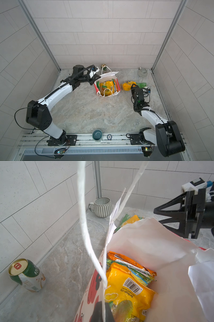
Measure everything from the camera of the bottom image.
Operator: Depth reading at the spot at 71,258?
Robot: 44.7cm
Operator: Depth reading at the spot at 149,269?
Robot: 29.4cm
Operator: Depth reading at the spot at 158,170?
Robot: 57.4cm
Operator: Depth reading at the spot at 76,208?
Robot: 61.2cm
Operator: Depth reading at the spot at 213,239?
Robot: 49.2cm
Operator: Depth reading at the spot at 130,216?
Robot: 61.3cm
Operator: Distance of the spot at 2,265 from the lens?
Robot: 33.8cm
